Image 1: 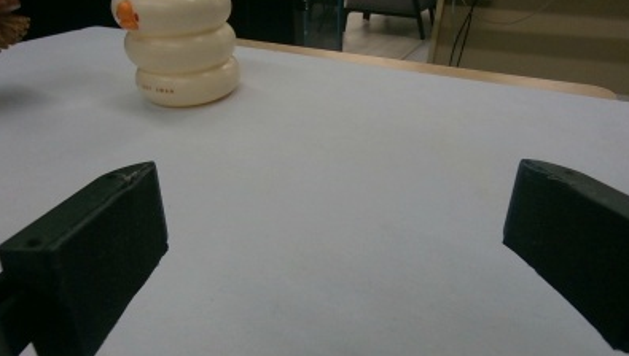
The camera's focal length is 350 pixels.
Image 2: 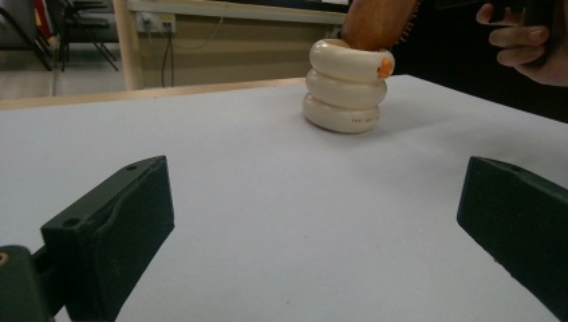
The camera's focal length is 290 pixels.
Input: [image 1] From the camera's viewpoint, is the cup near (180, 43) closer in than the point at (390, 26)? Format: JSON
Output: {"estimate": true}
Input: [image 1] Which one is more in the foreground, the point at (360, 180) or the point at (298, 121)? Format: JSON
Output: {"estimate": "point at (360, 180)"}
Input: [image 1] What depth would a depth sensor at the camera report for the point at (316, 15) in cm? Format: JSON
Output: {"estimate_cm": 205.8}
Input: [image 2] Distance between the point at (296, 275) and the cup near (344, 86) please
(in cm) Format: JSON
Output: {"estimate_cm": 23.1}
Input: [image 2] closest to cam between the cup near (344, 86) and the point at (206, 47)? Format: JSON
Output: {"estimate": "cup near (344, 86)"}
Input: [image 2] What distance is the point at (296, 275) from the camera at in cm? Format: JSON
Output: {"estimate_cm": 17.9}
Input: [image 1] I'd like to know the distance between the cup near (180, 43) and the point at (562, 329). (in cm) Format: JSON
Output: {"estimate_cm": 32.1}
